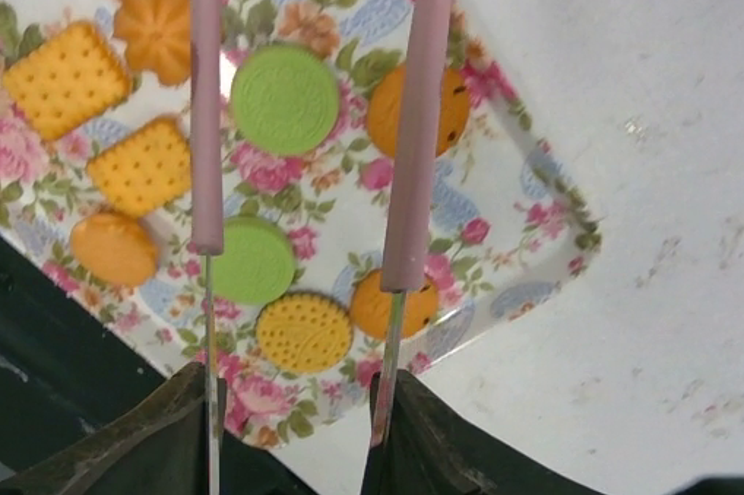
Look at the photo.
- width of the green round near x=284, y=85 in scene: 4.4 centimeters
- point-to-point distance the orange round near x=383, y=102–the green round near x=284, y=85: 4.1 centimeters
